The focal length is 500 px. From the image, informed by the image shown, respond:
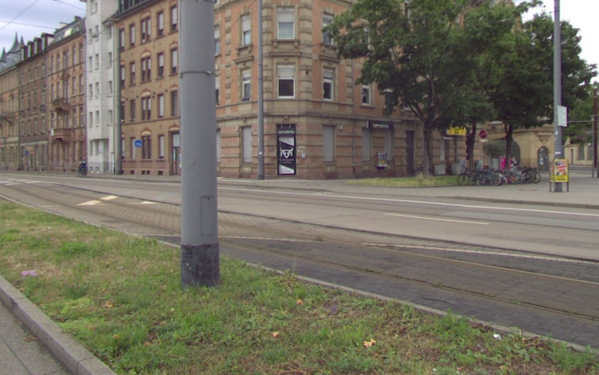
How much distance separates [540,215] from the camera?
1307cm

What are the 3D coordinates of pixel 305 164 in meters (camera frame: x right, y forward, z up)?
(0.38, 30.70, 1.40)

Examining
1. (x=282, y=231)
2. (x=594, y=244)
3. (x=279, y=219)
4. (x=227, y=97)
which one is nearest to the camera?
(x=594, y=244)

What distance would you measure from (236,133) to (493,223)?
23689 mm

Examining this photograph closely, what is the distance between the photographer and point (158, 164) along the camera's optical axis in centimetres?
4135

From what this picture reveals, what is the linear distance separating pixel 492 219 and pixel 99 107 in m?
44.5

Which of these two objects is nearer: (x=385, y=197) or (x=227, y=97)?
(x=385, y=197)

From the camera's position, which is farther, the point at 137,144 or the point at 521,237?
the point at 137,144

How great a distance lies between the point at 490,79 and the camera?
35.9m

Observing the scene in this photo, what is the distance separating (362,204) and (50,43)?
58.7m

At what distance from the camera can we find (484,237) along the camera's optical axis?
908 centimetres

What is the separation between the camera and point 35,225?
1070cm

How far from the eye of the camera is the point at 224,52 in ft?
111

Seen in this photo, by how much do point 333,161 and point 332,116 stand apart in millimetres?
2920

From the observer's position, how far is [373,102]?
116 feet

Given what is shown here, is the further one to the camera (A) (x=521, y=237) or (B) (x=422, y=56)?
(B) (x=422, y=56)

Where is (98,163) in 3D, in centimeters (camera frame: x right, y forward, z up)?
(-2034, 5073, 238)

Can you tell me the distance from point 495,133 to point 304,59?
33610 millimetres

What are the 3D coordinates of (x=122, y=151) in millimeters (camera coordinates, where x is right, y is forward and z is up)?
(-16581, 46851, 3289)

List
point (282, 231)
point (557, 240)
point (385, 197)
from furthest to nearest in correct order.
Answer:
point (385, 197), point (282, 231), point (557, 240)

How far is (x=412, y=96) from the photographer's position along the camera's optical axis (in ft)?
86.6

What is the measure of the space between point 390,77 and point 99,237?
19892mm

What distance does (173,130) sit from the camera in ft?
129
